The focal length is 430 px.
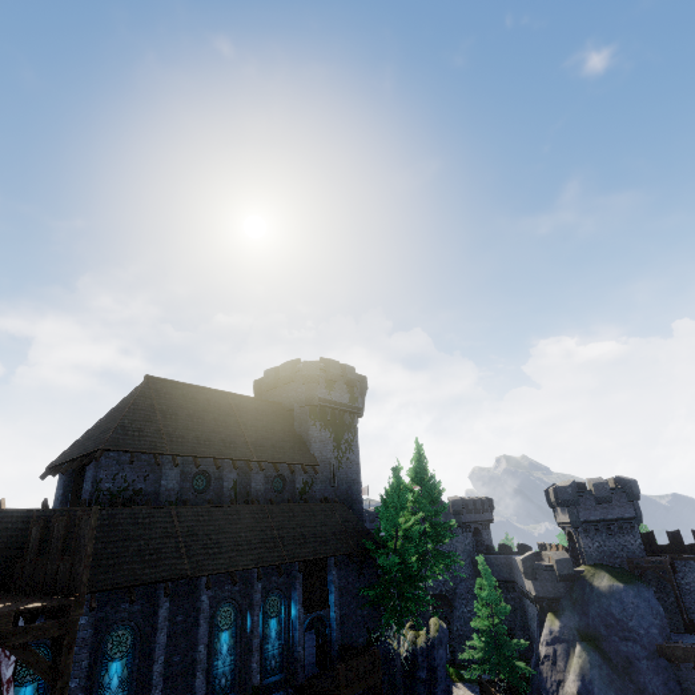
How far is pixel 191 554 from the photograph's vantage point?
20727mm

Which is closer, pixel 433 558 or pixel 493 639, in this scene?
pixel 433 558

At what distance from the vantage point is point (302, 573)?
25.3m

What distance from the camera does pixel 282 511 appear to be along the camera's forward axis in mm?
27055

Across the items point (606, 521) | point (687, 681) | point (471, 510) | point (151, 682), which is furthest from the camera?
point (471, 510)

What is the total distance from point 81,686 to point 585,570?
122ft

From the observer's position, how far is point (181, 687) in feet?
61.3

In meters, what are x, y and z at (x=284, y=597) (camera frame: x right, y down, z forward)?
(-3.49, 14.03, 23.82)

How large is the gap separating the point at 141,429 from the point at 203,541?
23.1ft

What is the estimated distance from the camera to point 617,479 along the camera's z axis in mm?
38551

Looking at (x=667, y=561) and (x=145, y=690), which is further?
(x=667, y=561)

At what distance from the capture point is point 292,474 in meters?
30.8

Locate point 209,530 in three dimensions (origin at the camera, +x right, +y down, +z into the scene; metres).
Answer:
(-7.18, 9.73, 22.51)

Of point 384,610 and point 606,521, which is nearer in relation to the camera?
point 606,521

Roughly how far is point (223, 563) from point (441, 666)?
57.3 feet

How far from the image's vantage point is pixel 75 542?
1209 cm

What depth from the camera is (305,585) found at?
25.2m

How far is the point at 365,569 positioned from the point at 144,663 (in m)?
15.1

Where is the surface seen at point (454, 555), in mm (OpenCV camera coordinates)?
(7513, 14800, 29665)

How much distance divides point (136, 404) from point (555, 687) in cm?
3702

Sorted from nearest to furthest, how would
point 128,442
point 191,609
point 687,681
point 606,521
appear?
1. point 191,609
2. point 128,442
3. point 687,681
4. point 606,521

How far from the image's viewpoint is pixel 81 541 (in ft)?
39.2

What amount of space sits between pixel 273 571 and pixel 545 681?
25.9 meters
